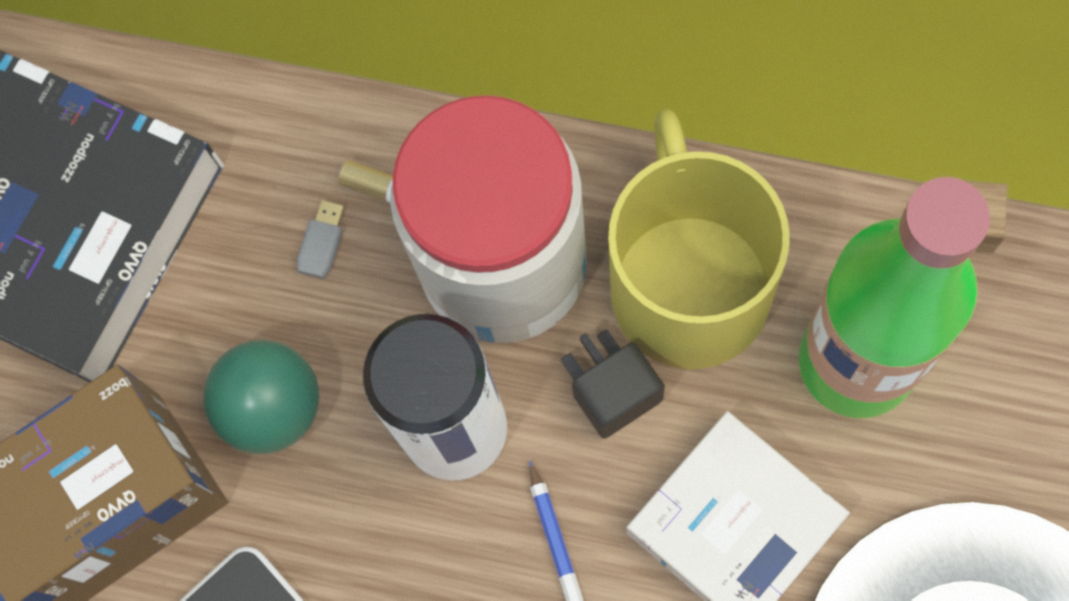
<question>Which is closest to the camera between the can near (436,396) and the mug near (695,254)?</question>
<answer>Looks like the can.</answer>
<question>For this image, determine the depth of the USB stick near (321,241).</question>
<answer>Around 32.4 in.</answer>
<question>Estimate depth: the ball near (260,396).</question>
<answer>That's 29.8 in.</answer>
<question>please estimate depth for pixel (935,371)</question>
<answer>Pixel (935,371) sits about 31.4 in away.</answer>
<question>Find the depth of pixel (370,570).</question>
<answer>Roughly 31.0 in.</answer>
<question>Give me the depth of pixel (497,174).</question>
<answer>About 27.4 in from the camera.</answer>
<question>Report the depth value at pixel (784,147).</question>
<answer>Estimated at 63.0 in.</answer>
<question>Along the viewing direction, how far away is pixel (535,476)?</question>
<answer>Roughly 31.0 in from the viewpoint.</answer>
